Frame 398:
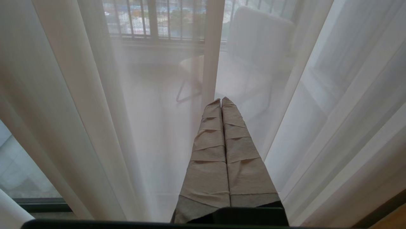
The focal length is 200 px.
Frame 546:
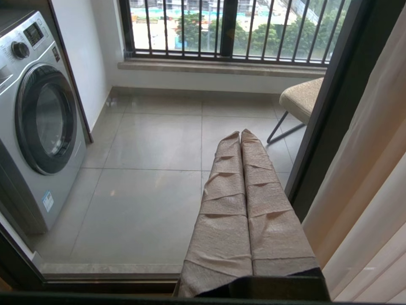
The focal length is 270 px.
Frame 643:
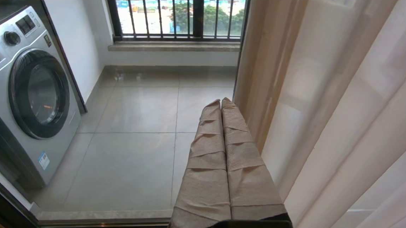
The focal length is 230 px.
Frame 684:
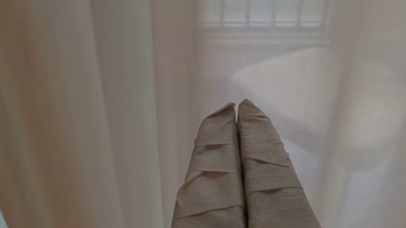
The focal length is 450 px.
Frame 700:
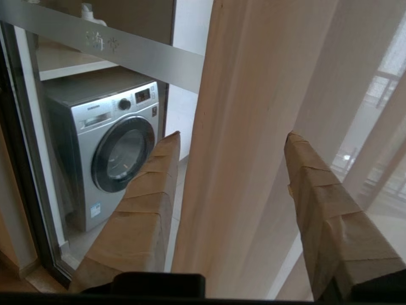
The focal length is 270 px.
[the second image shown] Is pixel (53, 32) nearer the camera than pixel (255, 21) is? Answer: yes
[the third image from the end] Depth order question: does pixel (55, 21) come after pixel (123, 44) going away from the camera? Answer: no
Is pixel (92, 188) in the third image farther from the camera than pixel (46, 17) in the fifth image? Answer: yes
